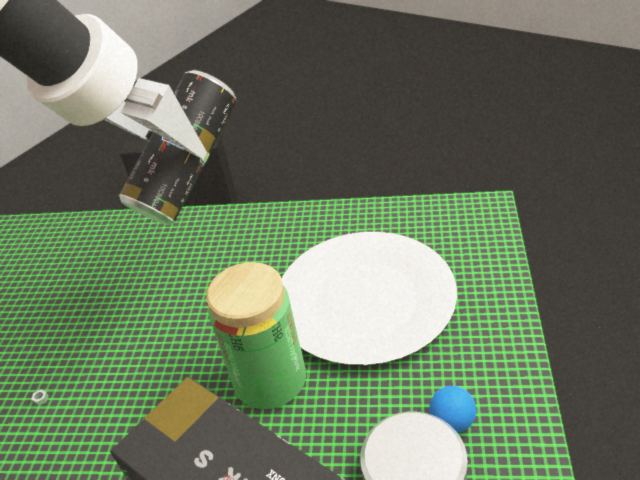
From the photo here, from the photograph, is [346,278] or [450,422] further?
[346,278]

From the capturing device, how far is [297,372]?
0.616 metres

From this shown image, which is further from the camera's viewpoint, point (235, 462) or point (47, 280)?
point (47, 280)

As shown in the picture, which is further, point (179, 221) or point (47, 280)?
point (179, 221)

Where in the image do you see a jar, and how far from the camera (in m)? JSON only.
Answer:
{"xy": [257, 334], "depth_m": 0.554}

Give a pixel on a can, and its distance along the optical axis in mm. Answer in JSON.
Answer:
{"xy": [171, 162], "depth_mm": 579}

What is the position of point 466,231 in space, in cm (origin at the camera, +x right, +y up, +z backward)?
(16.9, 1.0, -77.6)

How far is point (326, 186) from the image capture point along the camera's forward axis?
2422mm

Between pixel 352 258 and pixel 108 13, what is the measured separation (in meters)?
2.657

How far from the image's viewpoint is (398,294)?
71.0 cm

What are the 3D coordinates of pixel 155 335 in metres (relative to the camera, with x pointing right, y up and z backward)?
(-0.175, -0.102, -0.715)

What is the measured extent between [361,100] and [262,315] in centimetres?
239.4

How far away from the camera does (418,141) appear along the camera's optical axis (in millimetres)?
2561

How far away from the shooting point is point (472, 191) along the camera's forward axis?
7.539ft

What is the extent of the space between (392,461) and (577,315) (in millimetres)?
1461

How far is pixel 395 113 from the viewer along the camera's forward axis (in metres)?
2.730

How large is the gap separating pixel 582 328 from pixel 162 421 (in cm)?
164.4

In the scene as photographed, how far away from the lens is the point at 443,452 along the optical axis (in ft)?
1.754

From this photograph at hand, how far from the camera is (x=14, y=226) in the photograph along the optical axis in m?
0.893
